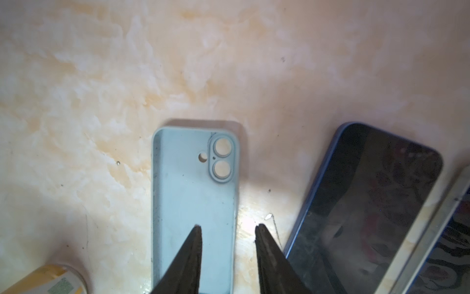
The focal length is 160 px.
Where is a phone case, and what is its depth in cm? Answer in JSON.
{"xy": [194, 197], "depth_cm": 14.7}
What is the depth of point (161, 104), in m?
0.143
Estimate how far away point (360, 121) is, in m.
0.126
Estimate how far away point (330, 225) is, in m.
0.128
